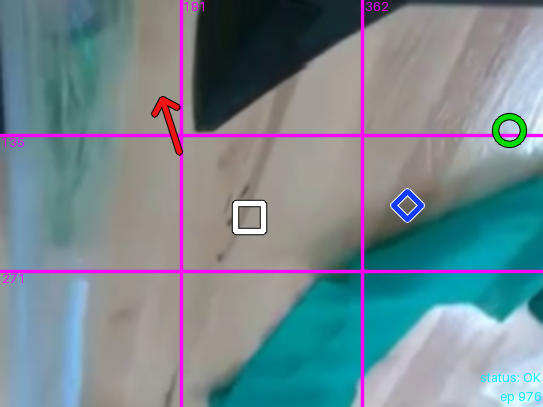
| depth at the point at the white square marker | 319mm |
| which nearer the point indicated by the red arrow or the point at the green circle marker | the point indicated by the red arrow |
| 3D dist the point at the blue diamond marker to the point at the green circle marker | 68mm |
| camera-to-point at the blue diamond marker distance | 351mm |
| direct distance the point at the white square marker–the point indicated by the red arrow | 91mm |
